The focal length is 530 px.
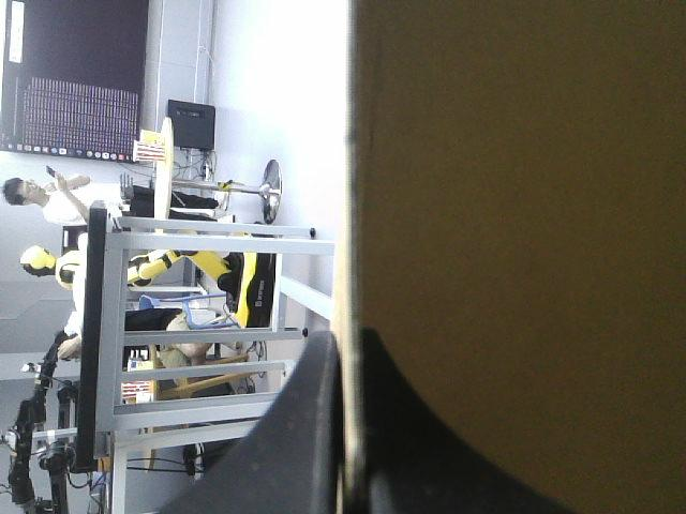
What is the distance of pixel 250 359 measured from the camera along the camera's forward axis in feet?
11.269

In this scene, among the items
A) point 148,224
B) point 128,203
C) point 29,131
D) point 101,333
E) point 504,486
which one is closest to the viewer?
point 504,486

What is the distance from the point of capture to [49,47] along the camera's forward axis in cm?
473.3

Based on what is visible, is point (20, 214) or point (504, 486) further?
point (20, 214)

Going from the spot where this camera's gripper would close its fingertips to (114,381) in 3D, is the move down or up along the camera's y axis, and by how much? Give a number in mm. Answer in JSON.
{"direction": "down", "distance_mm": 421}

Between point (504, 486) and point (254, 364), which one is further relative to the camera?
point (254, 364)

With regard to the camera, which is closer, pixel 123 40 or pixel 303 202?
pixel 303 202

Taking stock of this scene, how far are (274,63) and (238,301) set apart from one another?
5.152ft

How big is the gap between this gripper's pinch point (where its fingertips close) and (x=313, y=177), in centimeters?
267.8

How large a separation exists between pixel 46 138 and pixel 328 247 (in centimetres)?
408.6

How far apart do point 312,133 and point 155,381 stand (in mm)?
1622

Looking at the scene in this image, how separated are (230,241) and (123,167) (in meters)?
3.805

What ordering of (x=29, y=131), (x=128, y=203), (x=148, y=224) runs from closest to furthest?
(x=148, y=224) < (x=128, y=203) < (x=29, y=131)

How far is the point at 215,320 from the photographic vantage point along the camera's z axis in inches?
142.60

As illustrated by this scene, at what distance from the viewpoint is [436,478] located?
0.064 metres

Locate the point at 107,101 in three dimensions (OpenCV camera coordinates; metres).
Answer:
(-2.129, -1.198, 4.927)

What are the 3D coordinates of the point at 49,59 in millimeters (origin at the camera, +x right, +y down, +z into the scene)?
(-2558, -1522, 4744)

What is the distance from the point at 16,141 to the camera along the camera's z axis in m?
4.741

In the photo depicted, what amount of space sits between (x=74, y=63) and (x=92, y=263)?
4.039 m

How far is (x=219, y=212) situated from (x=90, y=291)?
9.202 ft

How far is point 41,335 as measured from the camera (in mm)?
4796

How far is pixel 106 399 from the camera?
1597 millimetres

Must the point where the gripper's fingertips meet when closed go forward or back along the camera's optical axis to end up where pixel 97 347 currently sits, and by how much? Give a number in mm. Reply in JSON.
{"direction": "forward", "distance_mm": 1401}

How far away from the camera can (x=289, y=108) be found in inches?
124.69

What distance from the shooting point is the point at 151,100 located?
5049mm

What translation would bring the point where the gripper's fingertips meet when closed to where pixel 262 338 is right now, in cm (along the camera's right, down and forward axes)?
(-41.9, 55.8, 276.4)

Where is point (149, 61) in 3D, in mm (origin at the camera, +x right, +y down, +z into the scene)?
(-1772, -1589, 5003)
